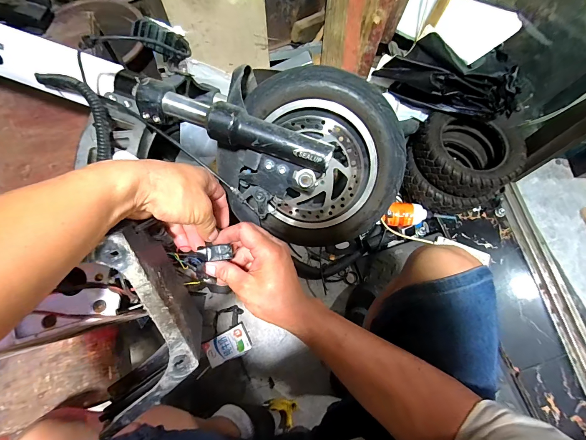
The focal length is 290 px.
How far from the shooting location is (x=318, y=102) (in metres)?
0.362

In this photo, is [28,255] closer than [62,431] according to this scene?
Yes

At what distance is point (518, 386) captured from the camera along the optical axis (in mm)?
702

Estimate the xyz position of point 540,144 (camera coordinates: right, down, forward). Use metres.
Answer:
(0.658, -0.200, 0.769)

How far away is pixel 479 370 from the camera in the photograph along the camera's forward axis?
357 millimetres

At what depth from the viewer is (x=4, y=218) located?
16.8 centimetres

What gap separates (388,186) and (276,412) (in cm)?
64.4

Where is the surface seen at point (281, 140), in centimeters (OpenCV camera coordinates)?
(-1.3, -8.8, 32.3)

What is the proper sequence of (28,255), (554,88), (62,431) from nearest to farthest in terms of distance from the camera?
1. (28,255)
2. (62,431)
3. (554,88)

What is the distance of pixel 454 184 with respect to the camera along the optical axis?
0.725 metres

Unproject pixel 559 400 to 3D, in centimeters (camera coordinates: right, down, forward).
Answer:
(64.4, 43.7, 70.0)

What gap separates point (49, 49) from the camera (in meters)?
0.410

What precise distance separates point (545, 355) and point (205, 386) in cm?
86.1

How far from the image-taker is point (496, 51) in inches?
28.23

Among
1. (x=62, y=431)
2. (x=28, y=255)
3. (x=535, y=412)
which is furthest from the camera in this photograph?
(x=535, y=412)

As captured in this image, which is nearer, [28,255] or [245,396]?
[28,255]

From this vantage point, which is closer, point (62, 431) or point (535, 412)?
point (62, 431)

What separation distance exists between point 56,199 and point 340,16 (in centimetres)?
81.7

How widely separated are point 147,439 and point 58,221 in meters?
0.327

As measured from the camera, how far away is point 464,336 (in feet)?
1.164

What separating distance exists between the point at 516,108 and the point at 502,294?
1.632 feet

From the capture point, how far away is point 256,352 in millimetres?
770

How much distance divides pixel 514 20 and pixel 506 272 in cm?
63.6
